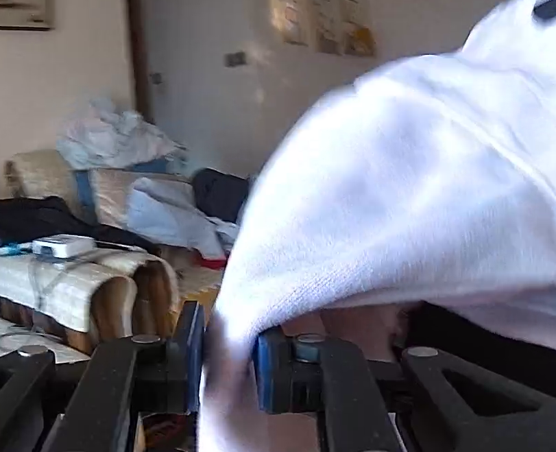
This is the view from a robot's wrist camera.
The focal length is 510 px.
Compared to the surface at (425,372), how much farther from the lens is the surface at (89,213), in meters? Reply in plain English. Answer: The surface at (89,213) is farther by 1.51 metres.
Find the distance between the surface at (249,49) and the surface at (5,346). Give it in meters. Reply in plain English. Answer: approx 2.26 metres
Quick sanity check: the surface at (173,31) more than 2.2 metres out from the camera? Reply YES or NO. Answer: YES.
For this photo, is the surface at (101,212) or the surface at (249,49) closer to the camera? Reply in plain English. Answer: The surface at (101,212), it seems.
Tell me the distance from the viewpoint to the surface at (14,186). Give it in meters. Reply in plain English. Answer: Its depth is about 1.60 metres.
Tell me if the surface at (5,346) is beyond 1.9 metres from the camera. Reply YES or NO. Answer: NO.
Tell me the distance between the surface at (425,372) and the surface at (173,31). Give it in meters. Reply in plain English. Answer: I'd say 3.35 metres.
How far from the surface at (101,212) is the surface at (14,186), in meters? Reply in plain English. Answer: Estimated: 0.35 metres.
